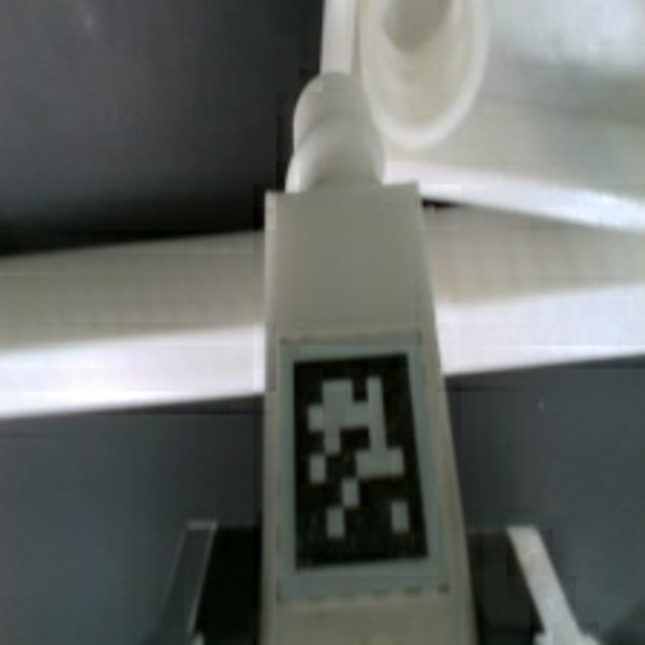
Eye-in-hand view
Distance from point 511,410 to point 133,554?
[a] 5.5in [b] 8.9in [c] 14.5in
b
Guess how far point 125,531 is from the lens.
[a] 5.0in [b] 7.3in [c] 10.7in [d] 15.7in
c
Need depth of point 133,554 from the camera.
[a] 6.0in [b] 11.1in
b
